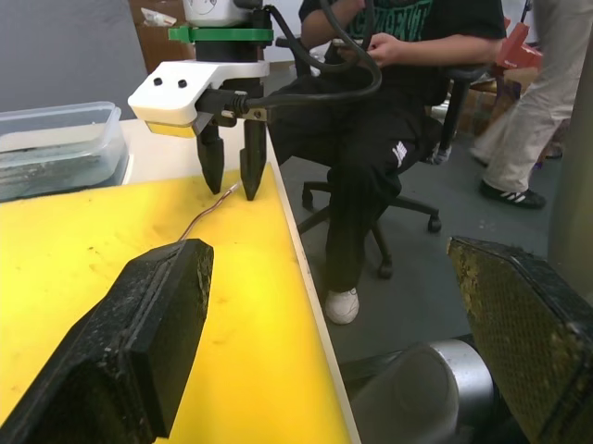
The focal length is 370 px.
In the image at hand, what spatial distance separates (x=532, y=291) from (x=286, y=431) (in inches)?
5.50

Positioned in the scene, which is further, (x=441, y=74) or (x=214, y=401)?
(x=441, y=74)

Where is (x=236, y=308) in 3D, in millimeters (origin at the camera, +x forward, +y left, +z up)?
(228, 38, -54)

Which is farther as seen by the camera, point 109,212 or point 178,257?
point 109,212

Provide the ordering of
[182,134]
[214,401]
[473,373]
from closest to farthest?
[214,401] < [182,134] < [473,373]

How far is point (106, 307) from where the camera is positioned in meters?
0.063

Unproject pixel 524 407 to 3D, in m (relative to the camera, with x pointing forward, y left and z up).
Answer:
(0.068, -0.043, -0.035)

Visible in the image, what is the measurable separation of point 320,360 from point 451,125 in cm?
108.9

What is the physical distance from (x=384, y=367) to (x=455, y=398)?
94mm

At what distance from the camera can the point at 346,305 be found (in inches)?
46.42

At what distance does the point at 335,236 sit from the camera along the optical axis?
1076 millimetres

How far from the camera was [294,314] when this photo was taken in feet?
0.733

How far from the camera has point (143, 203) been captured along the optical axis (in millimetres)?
330

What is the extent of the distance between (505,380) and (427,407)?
271 millimetres

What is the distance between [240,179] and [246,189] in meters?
0.036

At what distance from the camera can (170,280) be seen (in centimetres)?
7.0

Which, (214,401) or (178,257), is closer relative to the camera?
(178,257)

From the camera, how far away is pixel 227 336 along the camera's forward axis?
0.212 meters

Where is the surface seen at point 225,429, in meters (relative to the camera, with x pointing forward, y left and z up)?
(0.169, 0.033, -0.097)

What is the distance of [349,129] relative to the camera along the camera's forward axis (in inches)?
40.02

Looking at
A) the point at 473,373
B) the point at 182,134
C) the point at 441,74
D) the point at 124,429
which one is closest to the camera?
the point at 124,429

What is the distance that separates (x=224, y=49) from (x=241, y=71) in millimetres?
22

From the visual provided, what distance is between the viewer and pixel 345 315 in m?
1.181
